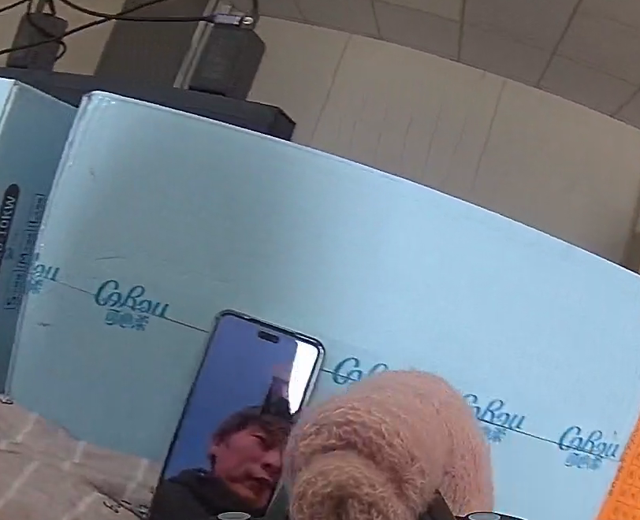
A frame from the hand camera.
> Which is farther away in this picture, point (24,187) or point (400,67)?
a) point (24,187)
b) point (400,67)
b)
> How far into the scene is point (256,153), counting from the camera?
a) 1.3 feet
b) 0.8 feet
a)
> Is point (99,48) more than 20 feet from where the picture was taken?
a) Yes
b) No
b)
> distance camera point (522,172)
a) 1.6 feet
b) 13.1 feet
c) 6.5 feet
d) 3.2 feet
b)
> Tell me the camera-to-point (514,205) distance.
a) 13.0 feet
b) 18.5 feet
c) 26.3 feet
a)
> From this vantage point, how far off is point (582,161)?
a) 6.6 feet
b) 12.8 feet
b)
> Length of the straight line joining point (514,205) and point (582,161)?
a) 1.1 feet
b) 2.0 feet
b)
